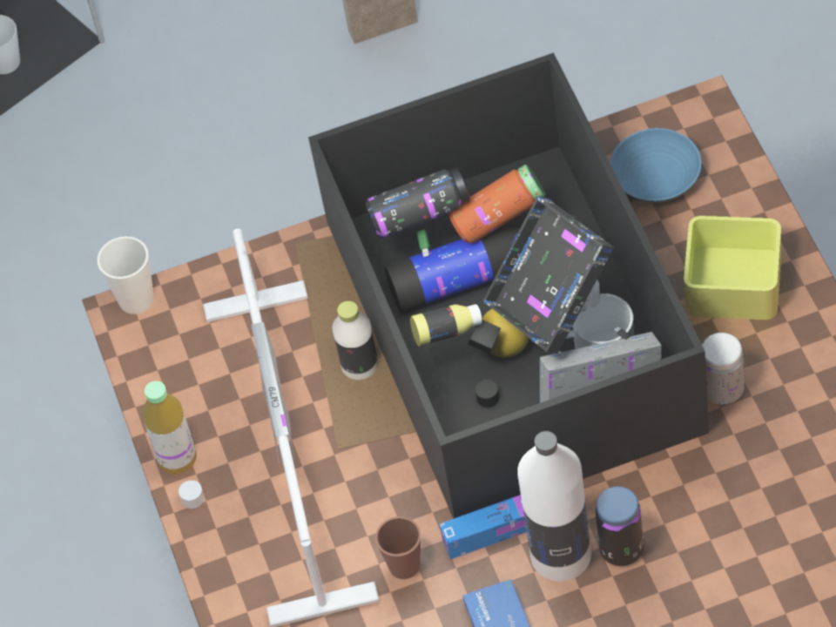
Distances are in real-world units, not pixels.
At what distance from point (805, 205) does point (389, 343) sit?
4.874 ft

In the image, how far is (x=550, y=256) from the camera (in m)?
4.28

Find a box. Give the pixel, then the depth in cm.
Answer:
[483, 528], 424.5 cm

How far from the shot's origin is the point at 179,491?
4.36m

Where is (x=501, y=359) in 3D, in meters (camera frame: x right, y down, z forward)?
(0.126, 0.069, 4.462)

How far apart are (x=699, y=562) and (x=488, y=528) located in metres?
0.31

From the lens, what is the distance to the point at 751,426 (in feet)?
14.28

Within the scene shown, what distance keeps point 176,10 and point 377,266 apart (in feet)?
5.24

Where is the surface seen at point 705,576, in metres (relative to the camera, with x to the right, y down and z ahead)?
(0.412, 0.376, 4.217)

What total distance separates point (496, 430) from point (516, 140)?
0.65 meters

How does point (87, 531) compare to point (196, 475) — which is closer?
point (196, 475)

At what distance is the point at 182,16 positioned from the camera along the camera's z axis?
19.729 ft

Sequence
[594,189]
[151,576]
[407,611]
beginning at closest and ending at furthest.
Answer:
[407,611] < [594,189] < [151,576]

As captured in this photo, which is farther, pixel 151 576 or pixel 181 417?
pixel 151 576

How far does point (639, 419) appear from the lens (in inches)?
167.50

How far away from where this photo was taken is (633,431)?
14.025 feet

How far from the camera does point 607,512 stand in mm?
4146

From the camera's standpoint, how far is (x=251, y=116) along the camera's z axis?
5845 millimetres

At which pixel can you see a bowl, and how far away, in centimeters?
[656, 165], 463.8 centimeters
